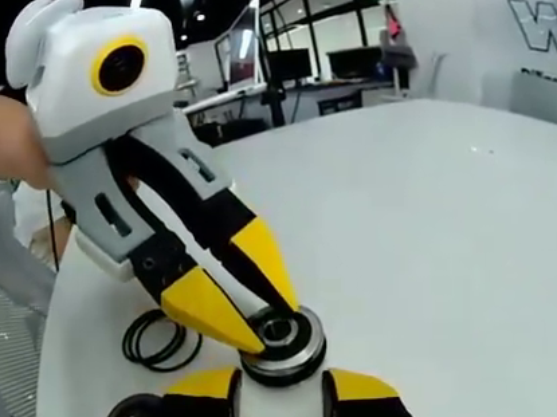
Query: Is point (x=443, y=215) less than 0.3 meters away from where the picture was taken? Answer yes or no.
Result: yes
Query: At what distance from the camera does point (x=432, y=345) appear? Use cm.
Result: 11.2 centimeters
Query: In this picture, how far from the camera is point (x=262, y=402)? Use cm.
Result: 10.6 centimeters
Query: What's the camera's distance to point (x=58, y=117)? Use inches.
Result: 3.3 inches
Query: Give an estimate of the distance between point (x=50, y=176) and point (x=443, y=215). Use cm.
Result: 26.6 centimeters
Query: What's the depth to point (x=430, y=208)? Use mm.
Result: 216 millimeters
